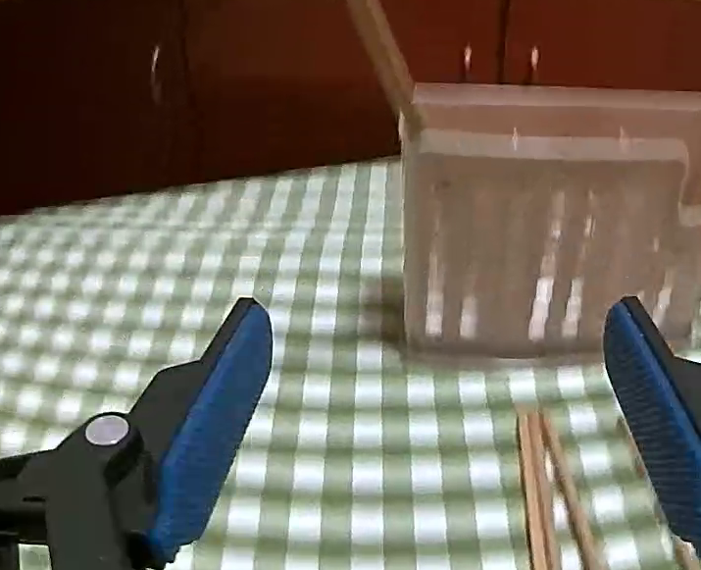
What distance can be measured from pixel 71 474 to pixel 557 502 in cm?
24.9

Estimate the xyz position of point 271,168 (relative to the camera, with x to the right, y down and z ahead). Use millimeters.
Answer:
(-98, -139, 721)

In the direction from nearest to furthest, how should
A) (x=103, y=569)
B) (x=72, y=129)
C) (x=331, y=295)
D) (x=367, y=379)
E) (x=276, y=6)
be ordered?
(x=103, y=569)
(x=367, y=379)
(x=331, y=295)
(x=276, y=6)
(x=72, y=129)

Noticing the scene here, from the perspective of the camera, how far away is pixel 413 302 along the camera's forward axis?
32.2cm

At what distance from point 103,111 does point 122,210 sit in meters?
0.257

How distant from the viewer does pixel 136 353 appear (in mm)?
361

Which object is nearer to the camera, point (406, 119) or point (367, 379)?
point (406, 119)

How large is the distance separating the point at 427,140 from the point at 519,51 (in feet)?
1.359

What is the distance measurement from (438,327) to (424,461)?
0.075m

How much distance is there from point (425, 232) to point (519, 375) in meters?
0.110

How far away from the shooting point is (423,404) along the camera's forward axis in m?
0.326

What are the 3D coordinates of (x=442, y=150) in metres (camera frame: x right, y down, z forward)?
(0.040, -0.058, 0.256)

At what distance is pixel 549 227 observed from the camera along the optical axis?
0.905ft

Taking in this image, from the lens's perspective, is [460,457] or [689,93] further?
[689,93]

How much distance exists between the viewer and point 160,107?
0.684 m

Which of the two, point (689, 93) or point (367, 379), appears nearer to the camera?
point (367, 379)

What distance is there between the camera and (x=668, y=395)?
85 millimetres

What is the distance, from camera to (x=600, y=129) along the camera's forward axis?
0.301 meters

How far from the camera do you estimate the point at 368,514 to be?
0.900ft

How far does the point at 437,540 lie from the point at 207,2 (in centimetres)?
57.4

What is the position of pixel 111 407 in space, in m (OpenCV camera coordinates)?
(-0.137, 0.075, 0.325)

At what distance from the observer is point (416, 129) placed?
25.6 cm

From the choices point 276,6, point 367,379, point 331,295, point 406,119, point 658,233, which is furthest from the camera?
point 276,6
